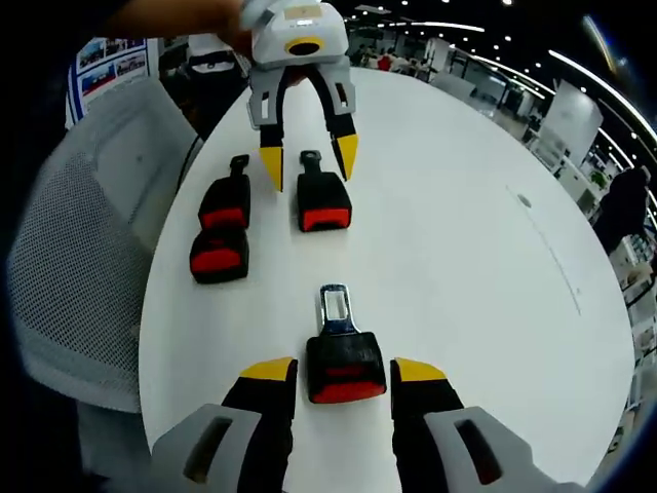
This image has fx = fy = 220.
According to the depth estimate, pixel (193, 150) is 29.8 cm from the camera.
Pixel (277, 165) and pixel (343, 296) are 13.6 cm apart.
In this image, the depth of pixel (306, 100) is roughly 48.2 cm.
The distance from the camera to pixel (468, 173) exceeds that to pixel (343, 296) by 15.5 cm.
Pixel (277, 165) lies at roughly 19.3 cm from the camera.
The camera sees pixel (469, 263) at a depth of 21.4 cm.
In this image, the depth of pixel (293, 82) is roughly 18.3 cm.
